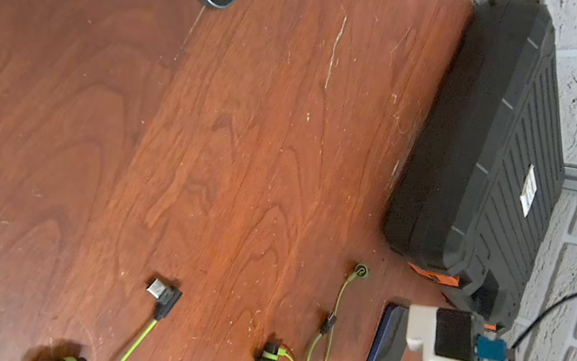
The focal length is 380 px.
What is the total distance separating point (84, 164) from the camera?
0.181 m

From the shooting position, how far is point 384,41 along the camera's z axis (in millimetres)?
340

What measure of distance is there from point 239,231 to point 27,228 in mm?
124

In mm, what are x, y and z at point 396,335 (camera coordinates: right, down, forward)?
(132, 178, 455)

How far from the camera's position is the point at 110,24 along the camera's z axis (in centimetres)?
17.8

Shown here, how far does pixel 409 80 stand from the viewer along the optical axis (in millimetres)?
382

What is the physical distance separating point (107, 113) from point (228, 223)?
10.0 centimetres

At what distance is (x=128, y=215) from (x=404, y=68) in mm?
289

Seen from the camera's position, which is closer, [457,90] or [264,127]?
[264,127]

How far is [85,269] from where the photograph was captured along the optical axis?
190mm

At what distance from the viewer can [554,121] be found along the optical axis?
1.656ft

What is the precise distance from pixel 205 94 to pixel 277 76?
0.191 feet

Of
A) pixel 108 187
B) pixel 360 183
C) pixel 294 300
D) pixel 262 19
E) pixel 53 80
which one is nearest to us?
pixel 53 80

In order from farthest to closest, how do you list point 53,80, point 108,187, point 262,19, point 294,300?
point 294,300 > point 262,19 > point 108,187 > point 53,80

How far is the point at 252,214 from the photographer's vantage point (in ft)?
0.867

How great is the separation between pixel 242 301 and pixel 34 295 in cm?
13.4

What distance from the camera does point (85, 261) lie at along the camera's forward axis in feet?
0.622

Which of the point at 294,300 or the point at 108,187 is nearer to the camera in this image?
the point at 108,187

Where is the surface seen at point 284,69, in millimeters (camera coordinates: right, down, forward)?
(-3, -71, 261)

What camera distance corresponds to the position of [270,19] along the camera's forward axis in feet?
0.802

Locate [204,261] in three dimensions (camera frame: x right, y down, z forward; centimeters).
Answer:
(-5.4, 4.9, 24.2)

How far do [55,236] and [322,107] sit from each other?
196 millimetres

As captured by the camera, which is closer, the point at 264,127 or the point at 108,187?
the point at 108,187
